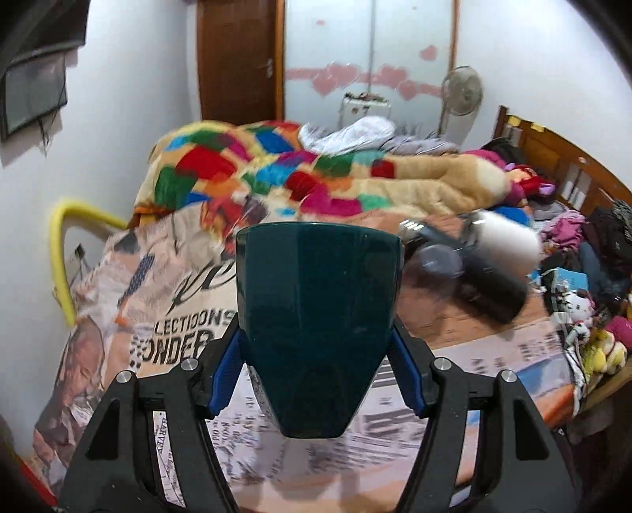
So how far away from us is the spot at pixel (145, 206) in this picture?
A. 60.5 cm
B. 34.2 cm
A.
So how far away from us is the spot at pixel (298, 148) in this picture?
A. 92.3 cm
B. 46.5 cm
A.
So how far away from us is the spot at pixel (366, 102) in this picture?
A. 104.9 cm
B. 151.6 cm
B.
